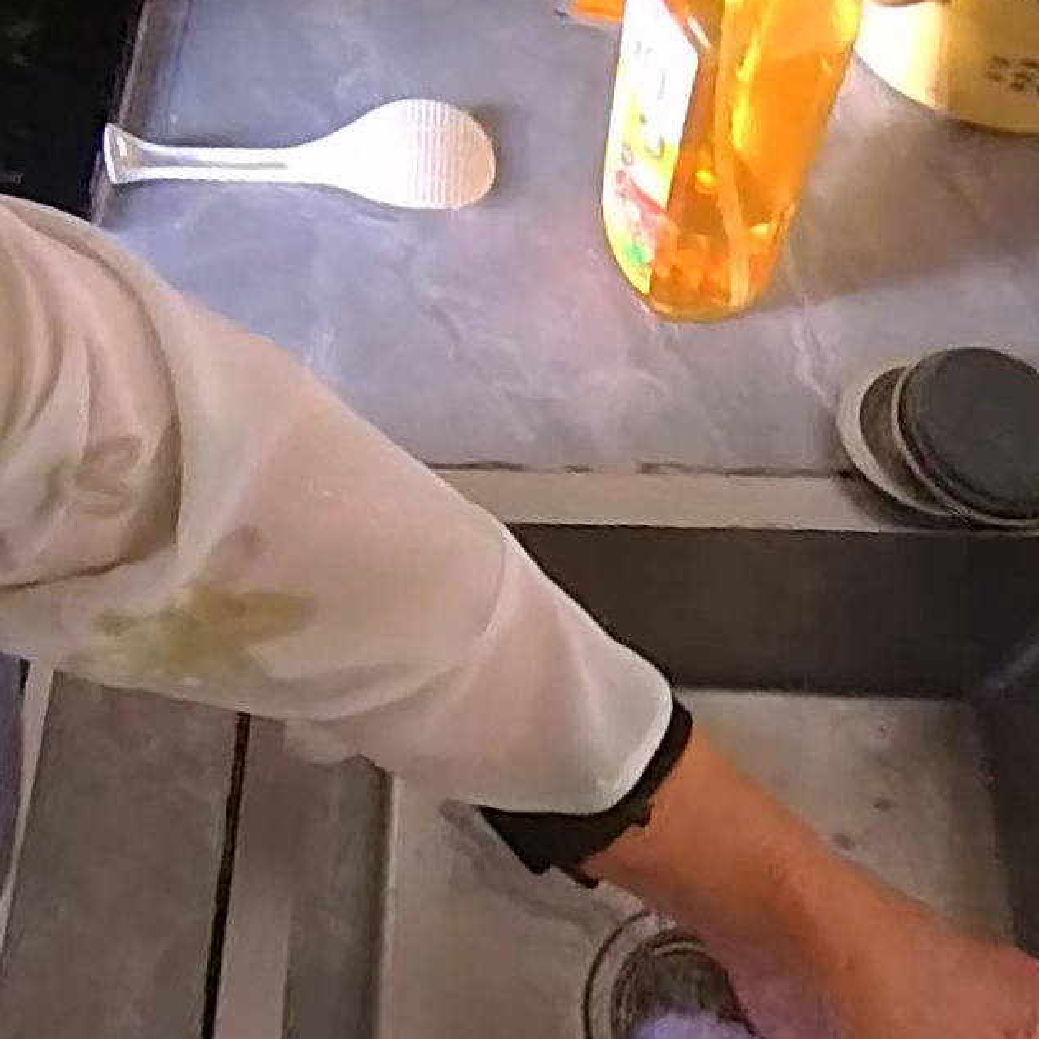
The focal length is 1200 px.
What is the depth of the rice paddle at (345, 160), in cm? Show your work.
Edge pixels: (100, 153), (494, 153)
Actual size: about 20.6 cm
Apparent size = 494 - 100 = 394 px
Distance from the camera = focal length * actual size / apparent size = 1200 * 20.6 / 394 = 62.7 cm
